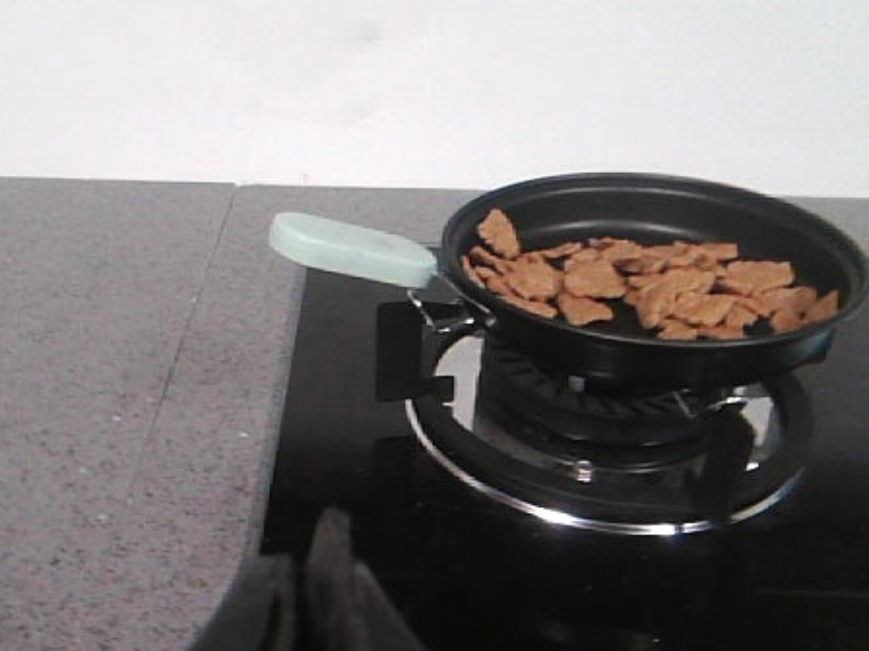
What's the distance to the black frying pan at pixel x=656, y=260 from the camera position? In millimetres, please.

roughly 400 mm

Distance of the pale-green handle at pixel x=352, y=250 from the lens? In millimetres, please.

roughly 336 mm

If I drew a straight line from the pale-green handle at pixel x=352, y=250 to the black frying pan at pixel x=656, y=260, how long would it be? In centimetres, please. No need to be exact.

roughly 14 cm

